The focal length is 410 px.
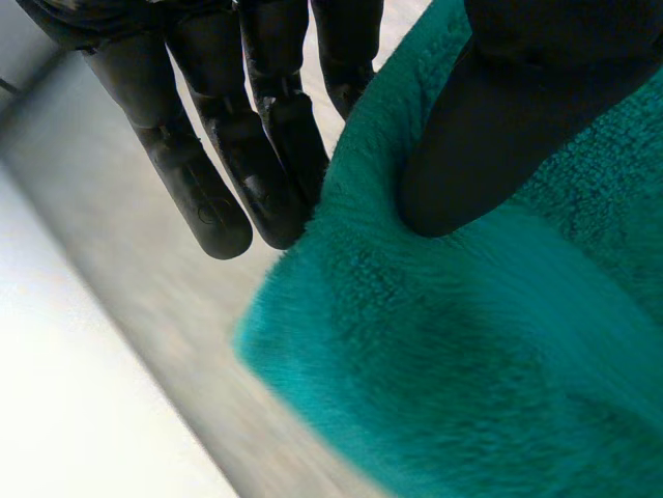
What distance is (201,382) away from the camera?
2.166 feet

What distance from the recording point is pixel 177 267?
29.40 inches

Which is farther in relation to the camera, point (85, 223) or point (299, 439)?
point (85, 223)

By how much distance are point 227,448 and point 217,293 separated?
246 mm

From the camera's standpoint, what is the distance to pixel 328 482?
0.538 metres

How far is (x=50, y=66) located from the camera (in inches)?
43.80

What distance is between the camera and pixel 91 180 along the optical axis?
3.004ft

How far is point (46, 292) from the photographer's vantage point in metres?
0.780

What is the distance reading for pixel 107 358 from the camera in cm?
71.6

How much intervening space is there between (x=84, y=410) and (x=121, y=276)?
0.261 meters

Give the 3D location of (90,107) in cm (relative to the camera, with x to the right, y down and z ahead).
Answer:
(-59.7, -35.8, 99.6)

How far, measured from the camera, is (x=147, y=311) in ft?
2.453

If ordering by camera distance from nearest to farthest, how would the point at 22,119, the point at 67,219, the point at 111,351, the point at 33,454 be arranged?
1. the point at 33,454
2. the point at 111,351
3. the point at 67,219
4. the point at 22,119

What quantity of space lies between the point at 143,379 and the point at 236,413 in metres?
0.205

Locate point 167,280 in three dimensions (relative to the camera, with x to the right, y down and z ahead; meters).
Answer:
(-0.304, 0.052, 0.748)

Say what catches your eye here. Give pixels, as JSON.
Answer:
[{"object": "towel", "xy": [466, 363]}]

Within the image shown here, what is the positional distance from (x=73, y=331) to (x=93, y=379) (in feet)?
0.377

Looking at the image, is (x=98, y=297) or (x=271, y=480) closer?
(x=271, y=480)
